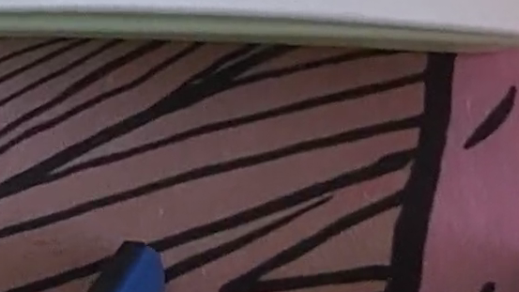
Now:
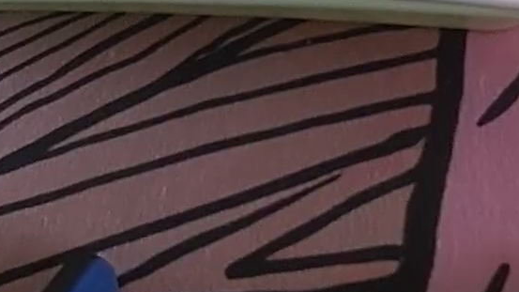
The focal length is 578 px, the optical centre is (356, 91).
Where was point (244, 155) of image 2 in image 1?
[238, 178]
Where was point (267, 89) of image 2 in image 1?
[259, 114]
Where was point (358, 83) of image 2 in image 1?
[348, 107]
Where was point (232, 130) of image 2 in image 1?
[226, 155]
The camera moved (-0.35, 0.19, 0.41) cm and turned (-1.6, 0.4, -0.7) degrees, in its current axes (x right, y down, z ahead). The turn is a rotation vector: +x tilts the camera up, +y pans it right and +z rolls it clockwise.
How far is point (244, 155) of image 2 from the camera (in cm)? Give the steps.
Match in image 1: (238, 178)
Lens distortion: small
Without the rotation = (238, 178) rotated by (1.6, -0.4, 0.7) degrees = (233, 160)
Parallax in x = 233 - 244 = -11 px
Pixels from centre = 233 - 356 = -123 px
Depth = (focal length · move right - pixels from centre · move ahead) / parallax = (578 · (-0.35) - (-123) · 0.41) / (-11) = (-202.3 - (-50.43)) / (-11) = -151.87 / (-11) = 13.8 cm
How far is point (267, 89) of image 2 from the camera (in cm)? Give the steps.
Match in image 1: (259, 114)
Lens distortion: small
Without the rotation = (259, 114) rotated by (1.6, -0.4, 0.7) degrees = (255, 97)
Parallax in x = 255 - 267 = -12 px
Pixels from centre = 255 - 356 = -101 px
Depth = (focal length · move right - pixels from centre · move ahead) / parallax = (578 · (-0.35) - (-101) · 0.41) / (-12) = (-202.3 - (-41.41)) / (-12) = -160.89 / (-12) = 13.4 cm
